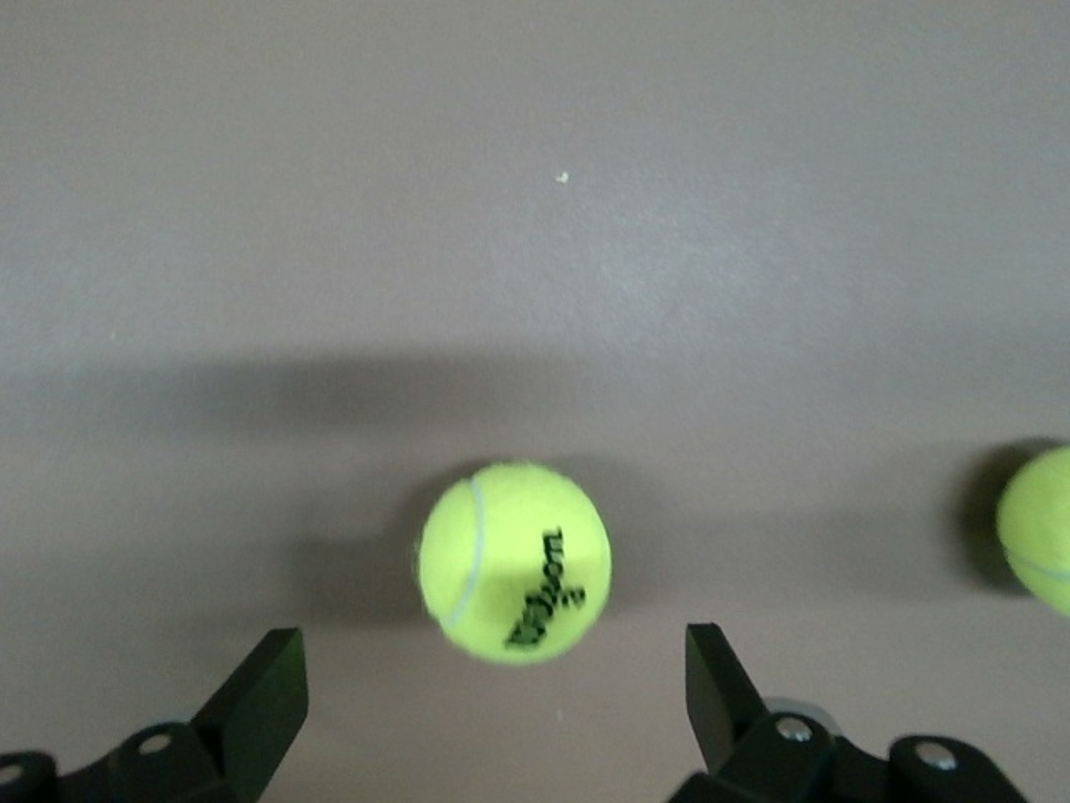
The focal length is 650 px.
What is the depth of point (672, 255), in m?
0.250
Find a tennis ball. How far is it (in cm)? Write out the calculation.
Position in the image: (514, 569)
Endpoints: (514, 464), (514, 663)
Size in the image = 663 - 464 = 199 px
True size ~ 6.4 cm
Distance from the camera = focal length * true size / size in the image = 650 * 6.4 / 199 = 20.9 cm
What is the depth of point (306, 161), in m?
0.241
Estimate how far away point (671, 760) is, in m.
0.273
